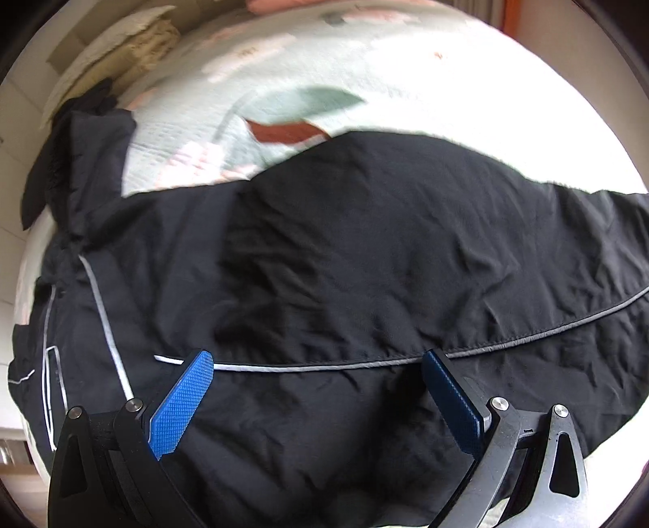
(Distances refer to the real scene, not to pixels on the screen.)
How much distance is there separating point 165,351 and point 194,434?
0.055 m

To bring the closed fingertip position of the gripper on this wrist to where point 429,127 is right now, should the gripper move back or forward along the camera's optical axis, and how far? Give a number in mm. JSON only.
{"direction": "forward", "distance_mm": 51}

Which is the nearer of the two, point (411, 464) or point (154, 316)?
point (411, 464)

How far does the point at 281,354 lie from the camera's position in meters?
0.113

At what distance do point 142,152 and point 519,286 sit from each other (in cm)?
44.1

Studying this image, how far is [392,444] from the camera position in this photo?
9.3 centimetres

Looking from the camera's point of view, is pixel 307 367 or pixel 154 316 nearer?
pixel 307 367

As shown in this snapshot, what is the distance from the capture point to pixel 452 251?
10.3 cm

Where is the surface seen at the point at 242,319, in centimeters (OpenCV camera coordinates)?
(-4.0, 2.2, 12.4)

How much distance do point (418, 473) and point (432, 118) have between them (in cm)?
26.9

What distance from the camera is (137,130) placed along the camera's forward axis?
0.968ft

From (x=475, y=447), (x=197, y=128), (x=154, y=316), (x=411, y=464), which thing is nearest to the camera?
(x=475, y=447)

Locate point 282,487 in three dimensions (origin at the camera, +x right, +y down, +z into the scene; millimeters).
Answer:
(-19, 104, 90)

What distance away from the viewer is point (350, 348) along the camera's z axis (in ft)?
0.348

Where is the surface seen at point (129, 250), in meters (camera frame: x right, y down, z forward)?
(-0.169, -0.023, 0.172)

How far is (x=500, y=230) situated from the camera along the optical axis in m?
0.110

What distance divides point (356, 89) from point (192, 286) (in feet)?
0.817

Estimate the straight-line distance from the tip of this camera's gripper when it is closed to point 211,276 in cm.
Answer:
7.6

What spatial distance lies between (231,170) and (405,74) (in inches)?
9.21

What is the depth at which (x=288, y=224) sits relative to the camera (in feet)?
0.396

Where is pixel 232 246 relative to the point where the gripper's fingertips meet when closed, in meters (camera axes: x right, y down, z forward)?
(-0.052, -0.052, 0.010)

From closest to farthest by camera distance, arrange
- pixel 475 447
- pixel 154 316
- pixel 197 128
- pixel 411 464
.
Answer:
pixel 475 447
pixel 411 464
pixel 154 316
pixel 197 128

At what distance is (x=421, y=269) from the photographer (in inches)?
4.11

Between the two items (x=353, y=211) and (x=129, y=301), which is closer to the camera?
(x=353, y=211)

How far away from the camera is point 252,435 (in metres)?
0.101

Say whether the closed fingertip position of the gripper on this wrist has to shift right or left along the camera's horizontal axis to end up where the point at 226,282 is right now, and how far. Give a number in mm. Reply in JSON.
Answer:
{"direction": "left", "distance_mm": 54}

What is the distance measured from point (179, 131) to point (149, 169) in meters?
0.066
